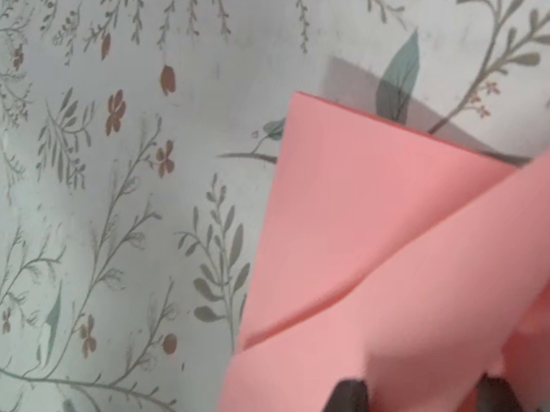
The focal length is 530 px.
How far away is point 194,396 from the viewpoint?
17.7cm

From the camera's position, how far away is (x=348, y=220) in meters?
0.119

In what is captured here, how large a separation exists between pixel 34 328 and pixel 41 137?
0.081 m

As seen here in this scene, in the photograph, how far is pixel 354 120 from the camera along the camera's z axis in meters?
0.117

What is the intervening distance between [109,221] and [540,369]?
0.176 m

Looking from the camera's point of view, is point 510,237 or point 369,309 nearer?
point 510,237

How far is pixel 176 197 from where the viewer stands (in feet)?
0.626

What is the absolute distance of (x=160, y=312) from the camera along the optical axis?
195 mm

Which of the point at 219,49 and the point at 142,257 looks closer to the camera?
the point at 219,49

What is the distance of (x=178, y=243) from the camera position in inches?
7.41

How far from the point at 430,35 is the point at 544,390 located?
0.070m

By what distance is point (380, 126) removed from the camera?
0.112 metres

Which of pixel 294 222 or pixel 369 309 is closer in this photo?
pixel 369 309

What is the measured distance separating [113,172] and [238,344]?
107mm

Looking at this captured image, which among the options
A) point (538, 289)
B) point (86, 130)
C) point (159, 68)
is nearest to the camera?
point (538, 289)

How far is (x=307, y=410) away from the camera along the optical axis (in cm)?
12.4

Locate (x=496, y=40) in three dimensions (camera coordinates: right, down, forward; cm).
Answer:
(4.4, -3.1, 9.6)

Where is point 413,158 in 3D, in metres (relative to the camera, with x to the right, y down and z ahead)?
(0.029, -0.009, 0.106)

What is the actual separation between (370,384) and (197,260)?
8.5 centimetres

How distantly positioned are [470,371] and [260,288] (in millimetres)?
62

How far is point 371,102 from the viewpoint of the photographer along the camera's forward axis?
0.123 metres

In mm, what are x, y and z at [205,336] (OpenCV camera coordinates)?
(-18, 35, 175)

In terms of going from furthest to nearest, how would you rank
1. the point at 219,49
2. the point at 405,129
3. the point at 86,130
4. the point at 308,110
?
the point at 86,130 > the point at 219,49 > the point at 308,110 > the point at 405,129
